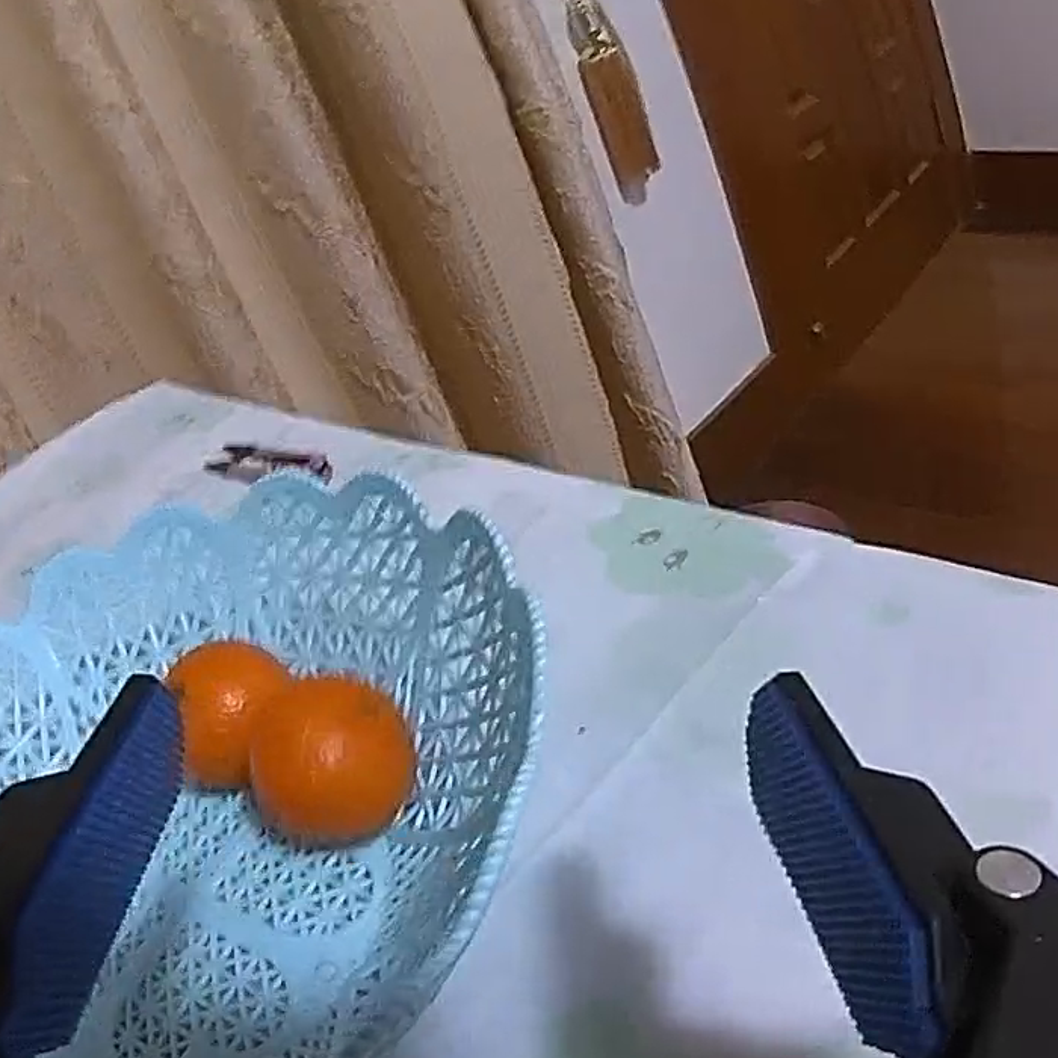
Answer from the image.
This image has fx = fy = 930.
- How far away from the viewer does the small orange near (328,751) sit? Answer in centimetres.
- 19.5 cm.
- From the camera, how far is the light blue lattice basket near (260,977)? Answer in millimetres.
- 175 mm.
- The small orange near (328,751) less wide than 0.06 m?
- Yes.
